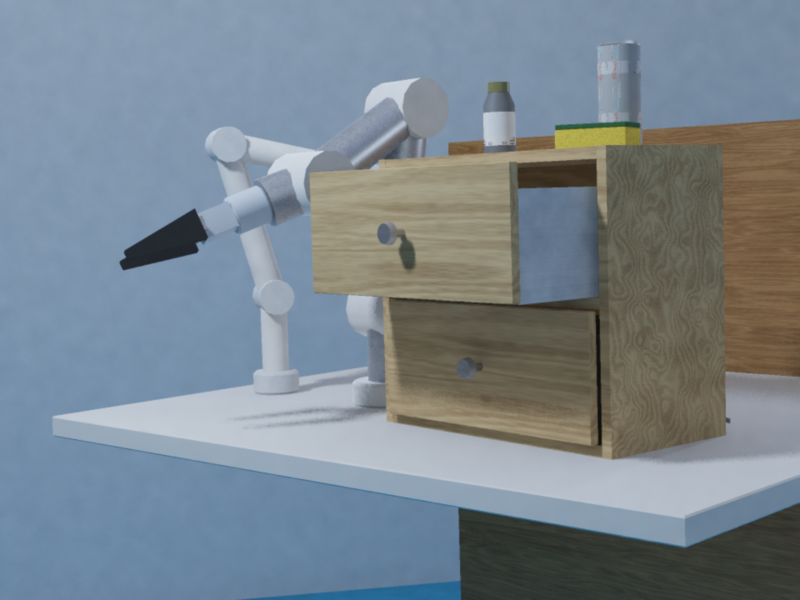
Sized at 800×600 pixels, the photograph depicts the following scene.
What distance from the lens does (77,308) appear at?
410.0 cm

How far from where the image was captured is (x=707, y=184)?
5.290ft

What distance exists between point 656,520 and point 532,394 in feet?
1.144

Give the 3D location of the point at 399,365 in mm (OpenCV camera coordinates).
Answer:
(-1, 86, 1783)

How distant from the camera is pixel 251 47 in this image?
4145mm

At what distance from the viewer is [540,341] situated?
5.181ft

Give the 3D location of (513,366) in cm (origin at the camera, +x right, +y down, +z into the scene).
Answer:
(13.6, 7.9, 161.7)

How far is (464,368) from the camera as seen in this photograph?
5.390ft

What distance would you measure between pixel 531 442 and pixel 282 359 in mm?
614

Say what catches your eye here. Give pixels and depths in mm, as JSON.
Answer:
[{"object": "sponge", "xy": [597, 134], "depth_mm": 1610}]

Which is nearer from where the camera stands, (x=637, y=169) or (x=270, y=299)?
(x=637, y=169)

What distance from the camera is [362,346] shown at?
427.3cm

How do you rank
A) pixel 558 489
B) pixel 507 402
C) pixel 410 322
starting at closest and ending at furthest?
1. pixel 558 489
2. pixel 507 402
3. pixel 410 322

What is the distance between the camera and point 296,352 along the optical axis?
4.235m

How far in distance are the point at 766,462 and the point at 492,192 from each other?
0.421 metres

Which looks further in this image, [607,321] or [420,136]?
[420,136]

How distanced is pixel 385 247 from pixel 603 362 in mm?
290

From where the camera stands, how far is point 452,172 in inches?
59.13
